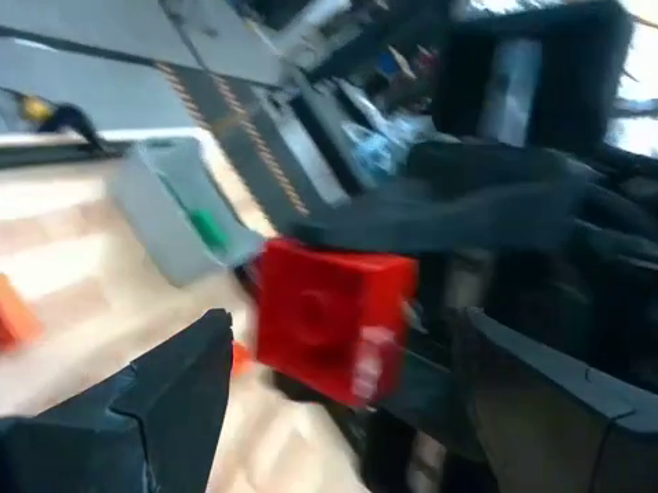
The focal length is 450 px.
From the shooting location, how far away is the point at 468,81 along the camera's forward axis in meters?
0.16

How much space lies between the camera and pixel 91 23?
2185 mm

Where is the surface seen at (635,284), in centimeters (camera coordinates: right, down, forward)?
(9.5, 1.2, 14.3)

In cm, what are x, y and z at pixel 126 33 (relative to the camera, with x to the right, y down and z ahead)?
(-112.8, -118.8, 240.4)

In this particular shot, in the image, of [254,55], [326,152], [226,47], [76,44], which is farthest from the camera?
[254,55]

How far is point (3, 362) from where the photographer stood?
14.08 inches

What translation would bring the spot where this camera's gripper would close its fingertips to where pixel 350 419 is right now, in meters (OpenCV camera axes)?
(0.029, 0.253, 0.588)

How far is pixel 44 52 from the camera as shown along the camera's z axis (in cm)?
180.2

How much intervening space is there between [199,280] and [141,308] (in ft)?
0.27

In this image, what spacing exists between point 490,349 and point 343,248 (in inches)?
1.51

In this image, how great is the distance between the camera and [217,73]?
310.9 centimetres

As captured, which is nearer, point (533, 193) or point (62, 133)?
point (533, 193)

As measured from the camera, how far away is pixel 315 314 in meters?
0.10

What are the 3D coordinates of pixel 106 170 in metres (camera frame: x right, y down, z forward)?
(-0.295, -0.101, 0.569)

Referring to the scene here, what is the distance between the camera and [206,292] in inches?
24.02

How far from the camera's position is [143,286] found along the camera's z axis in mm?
523

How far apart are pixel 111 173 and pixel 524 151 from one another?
0.56 meters

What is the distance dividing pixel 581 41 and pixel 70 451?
160 millimetres

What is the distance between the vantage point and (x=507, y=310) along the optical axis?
0.510 ft

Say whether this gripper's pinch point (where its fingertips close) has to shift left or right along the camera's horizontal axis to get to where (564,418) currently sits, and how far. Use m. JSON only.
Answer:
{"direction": "right", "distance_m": 0.032}

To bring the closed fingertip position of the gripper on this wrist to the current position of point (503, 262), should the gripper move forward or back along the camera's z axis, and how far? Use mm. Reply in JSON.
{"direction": "forward", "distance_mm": 47}

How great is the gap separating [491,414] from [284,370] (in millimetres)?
47

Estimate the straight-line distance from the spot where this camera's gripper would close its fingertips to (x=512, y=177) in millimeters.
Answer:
68

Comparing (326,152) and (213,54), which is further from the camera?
(213,54)

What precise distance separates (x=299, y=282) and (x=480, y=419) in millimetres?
48

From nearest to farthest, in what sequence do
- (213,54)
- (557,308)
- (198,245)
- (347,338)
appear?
1. (347,338)
2. (557,308)
3. (198,245)
4. (213,54)

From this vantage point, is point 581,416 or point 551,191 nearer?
point 581,416
